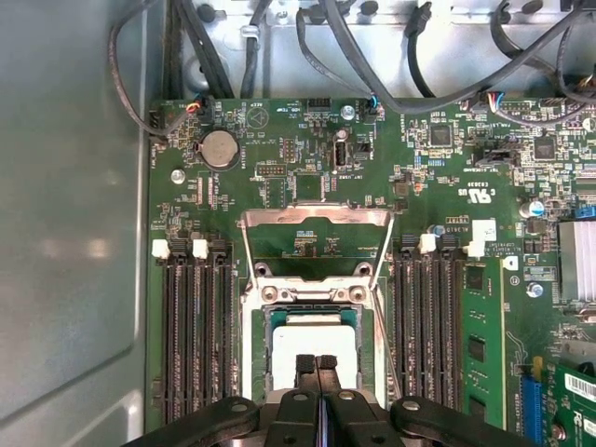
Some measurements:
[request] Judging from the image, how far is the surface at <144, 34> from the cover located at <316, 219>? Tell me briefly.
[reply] Straight line: 13.8 cm.
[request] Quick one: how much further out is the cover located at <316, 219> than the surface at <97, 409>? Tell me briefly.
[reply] 4.5 cm behind.
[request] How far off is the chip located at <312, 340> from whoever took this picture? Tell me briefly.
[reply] The depth is 19.0 cm.
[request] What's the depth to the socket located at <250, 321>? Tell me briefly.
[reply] The camera is 19.7 cm from the socket located at <250, 321>.
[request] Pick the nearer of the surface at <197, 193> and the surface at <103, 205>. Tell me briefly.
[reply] The surface at <103, 205>, I think.
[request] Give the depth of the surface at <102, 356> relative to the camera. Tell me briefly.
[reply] Somewhere near 16.0 cm.
